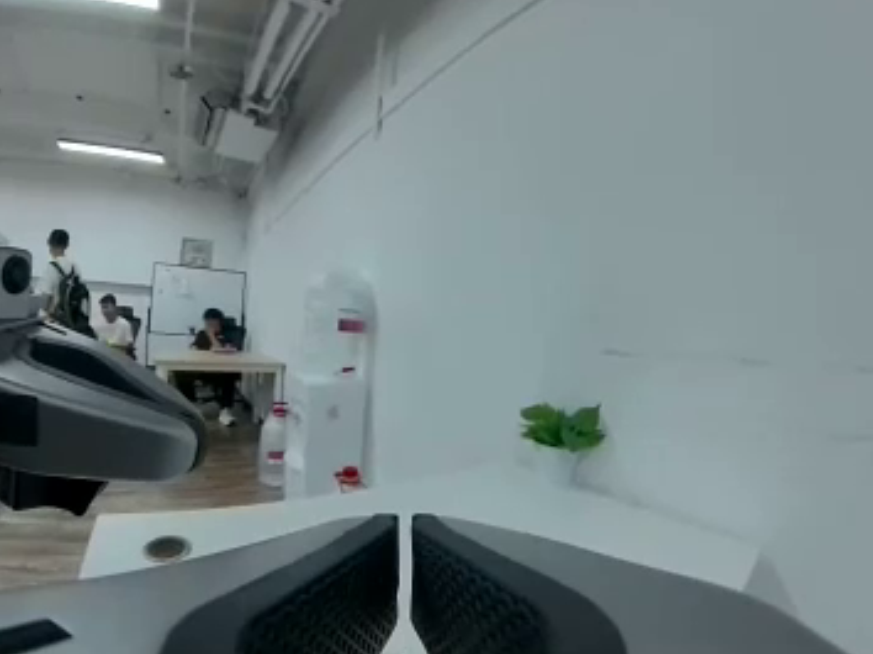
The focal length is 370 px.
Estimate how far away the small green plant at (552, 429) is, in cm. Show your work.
Physical size ≈ 14.9 cm
Edge pixels: (524, 429), (600, 429)
Size in the image = 600 − 524 = 76 px
Depth = focal length × physical size ÷ size in the image = 370 × 14.9 ÷ 76 = 72.5 cm
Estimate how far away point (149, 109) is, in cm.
282.6
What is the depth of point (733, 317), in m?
0.474
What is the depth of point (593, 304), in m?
0.701
